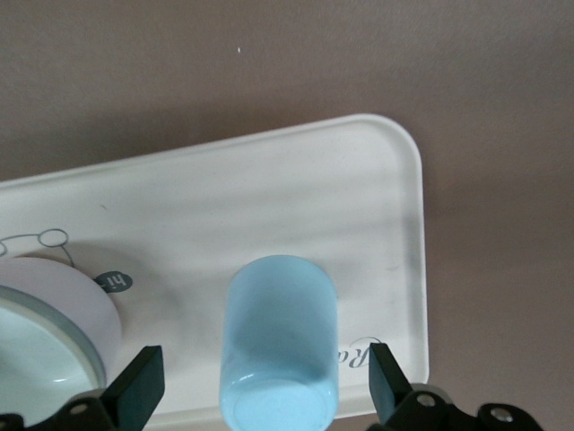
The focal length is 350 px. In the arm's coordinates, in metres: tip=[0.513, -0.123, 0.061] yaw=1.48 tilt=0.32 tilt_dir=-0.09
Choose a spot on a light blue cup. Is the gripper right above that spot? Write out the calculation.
Light blue cup: at (280, 377)
Where the gripper would land: (268, 350)
Offset right in the image ≈ 0.007 m
Offset up in the image ≈ 0.005 m, ignoring height (the point only appears below the landing spot because of the viewpoint)
Image right, in the arm's axes = (cos(yaw), sin(yaw)) = (cos(1.48), sin(1.48)) = (0.091, 0.996)
Image up, in the arm's axes = (-sin(yaw), cos(yaw)) = (-0.996, 0.091)
Move = offset right × image right + offset up × image up = 0.007 × (0.091, 0.996) + 0.005 × (-0.996, 0.091) = (-0.004, 0.007) m
Goal = tip + move = (0.513, -0.123) + (-0.004, 0.007) = (0.509, -0.116) m
Distance to move = √((-0.004)² + 0.007²) = 0.008 m
Lined up (within 0.02 m)? 0.008 < 0.02, so yes
